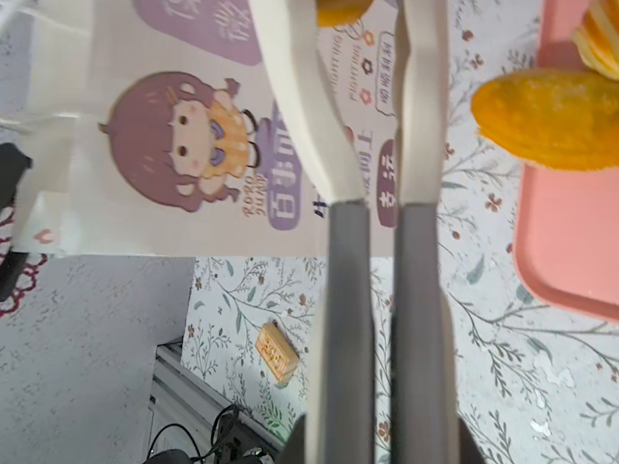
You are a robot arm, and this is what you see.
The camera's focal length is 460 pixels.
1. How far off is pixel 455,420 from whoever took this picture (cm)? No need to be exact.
7 centimetres.
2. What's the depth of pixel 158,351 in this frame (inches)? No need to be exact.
31 inches.
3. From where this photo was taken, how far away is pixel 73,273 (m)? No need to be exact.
0.70 metres.
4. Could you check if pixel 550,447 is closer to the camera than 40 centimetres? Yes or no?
Yes.
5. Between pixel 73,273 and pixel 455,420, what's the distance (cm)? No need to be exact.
72 centimetres.
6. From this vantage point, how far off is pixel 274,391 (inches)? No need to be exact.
22 inches.
